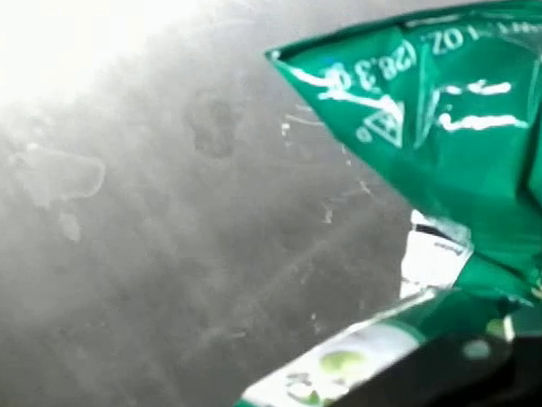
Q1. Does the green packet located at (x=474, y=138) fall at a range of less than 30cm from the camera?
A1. yes

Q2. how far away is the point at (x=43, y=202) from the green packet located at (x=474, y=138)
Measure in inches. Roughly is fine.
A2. 8

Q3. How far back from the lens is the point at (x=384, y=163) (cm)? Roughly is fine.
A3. 15

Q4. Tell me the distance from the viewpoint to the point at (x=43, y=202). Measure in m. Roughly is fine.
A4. 0.31

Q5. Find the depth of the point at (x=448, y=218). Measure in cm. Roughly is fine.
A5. 15

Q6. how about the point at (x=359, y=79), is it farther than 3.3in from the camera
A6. yes

